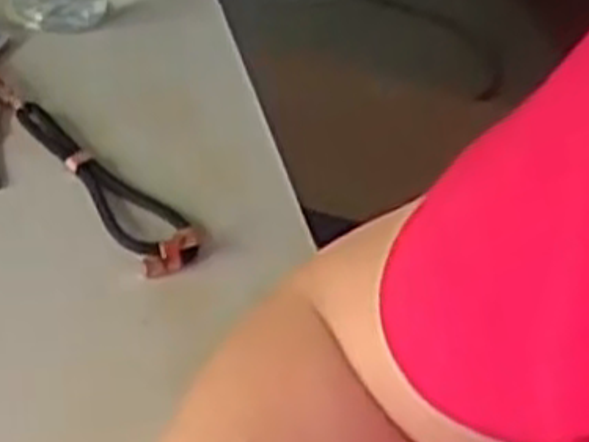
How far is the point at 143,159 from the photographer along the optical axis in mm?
610

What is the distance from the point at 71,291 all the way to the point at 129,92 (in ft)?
0.506

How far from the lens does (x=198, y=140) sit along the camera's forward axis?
631 mm

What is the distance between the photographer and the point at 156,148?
2.024 ft

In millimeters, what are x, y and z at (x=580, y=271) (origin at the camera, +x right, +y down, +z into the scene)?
(70, 13, 311)

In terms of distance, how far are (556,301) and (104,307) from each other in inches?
9.60

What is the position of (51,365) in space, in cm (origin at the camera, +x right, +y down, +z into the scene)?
(-10.3, 6.1, 48.5)

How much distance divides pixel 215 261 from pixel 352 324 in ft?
0.479

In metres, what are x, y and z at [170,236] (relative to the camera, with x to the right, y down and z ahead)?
(-0.056, 0.007, 0.531)

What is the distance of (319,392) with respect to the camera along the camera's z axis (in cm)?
39.6

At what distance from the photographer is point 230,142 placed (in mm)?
638

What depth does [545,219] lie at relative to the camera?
1.057ft

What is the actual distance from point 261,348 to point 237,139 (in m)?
0.248

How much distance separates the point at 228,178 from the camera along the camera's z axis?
615 millimetres

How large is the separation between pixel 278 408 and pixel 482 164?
102 millimetres

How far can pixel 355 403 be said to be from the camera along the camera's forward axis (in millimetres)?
397

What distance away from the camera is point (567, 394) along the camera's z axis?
1.067ft
